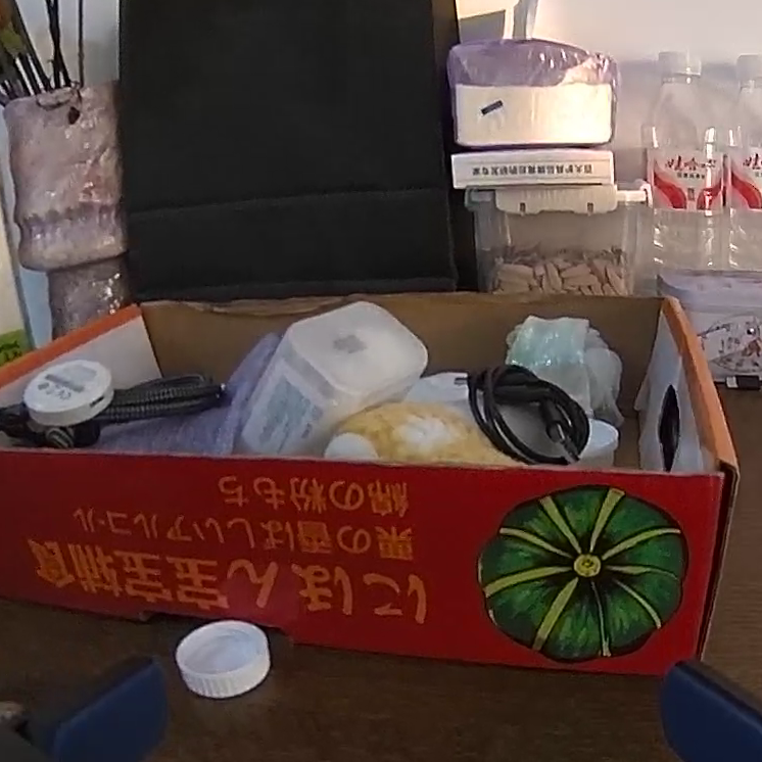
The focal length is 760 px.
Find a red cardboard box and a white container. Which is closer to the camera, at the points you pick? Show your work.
Red cardboard box: at (513, 567), depth ≈ 21.5 cm
White container: at (337, 364), depth ≈ 27.9 cm
Compare the depths: 21.5 < 27.9
Closer to the camera: red cardboard box
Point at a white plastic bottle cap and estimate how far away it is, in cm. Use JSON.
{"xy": [223, 659], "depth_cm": 23.3}
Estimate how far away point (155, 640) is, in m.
0.256
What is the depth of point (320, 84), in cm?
46.4
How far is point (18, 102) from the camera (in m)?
0.490
